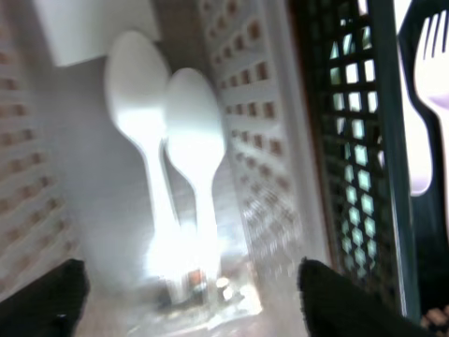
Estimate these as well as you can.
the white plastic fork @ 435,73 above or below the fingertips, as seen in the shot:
above
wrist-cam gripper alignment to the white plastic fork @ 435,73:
14.2 cm to the right, 4.5 cm up
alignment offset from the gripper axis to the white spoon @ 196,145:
0.5 cm to the right, 0.4 cm up
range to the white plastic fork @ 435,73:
17.3 cm
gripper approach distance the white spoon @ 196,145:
10.0 cm
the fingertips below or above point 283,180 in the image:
below
